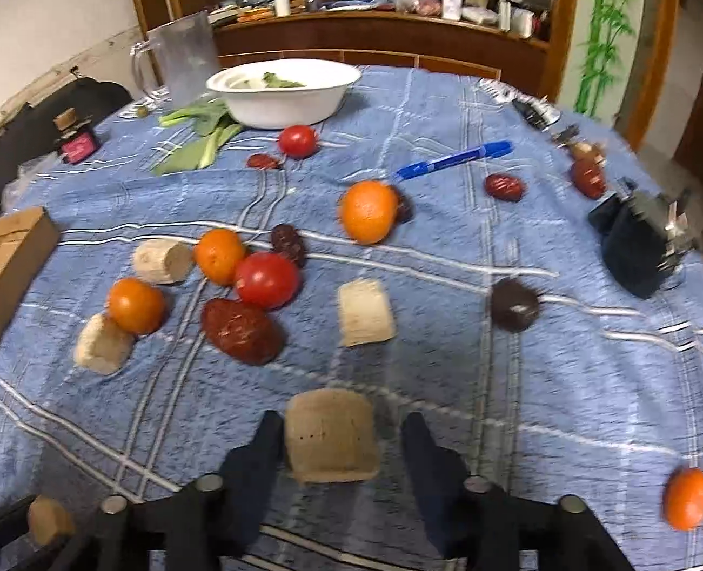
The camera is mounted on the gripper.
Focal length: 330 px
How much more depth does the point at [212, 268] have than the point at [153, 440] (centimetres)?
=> 4
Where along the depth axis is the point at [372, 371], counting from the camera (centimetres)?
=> 14
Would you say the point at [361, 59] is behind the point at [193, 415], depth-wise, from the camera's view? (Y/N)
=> Y
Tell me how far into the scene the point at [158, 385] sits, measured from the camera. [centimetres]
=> 14
